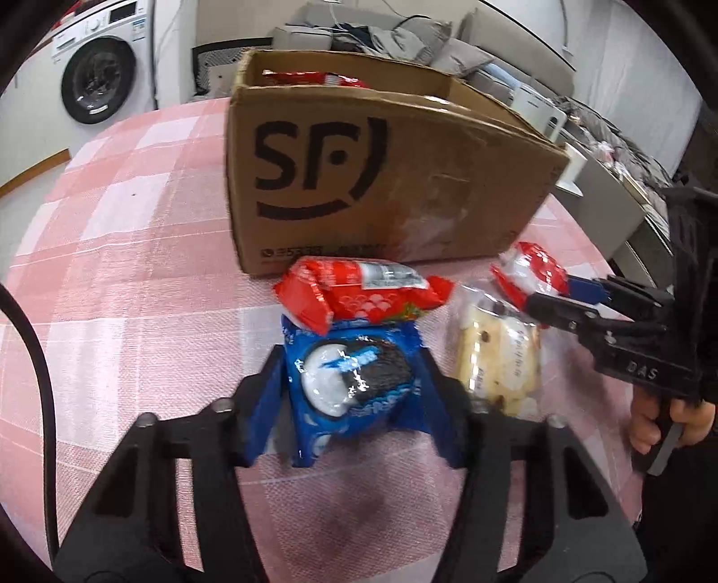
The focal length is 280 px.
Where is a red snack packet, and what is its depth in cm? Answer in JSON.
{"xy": [322, 290], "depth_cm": 11.7}
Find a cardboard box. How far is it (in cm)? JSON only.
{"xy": [417, 167], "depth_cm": 12.3}
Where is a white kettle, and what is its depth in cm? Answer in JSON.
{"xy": [529, 104], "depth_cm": 72.4}
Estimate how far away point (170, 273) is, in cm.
16.2
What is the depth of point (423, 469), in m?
0.120
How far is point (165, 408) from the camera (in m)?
0.112
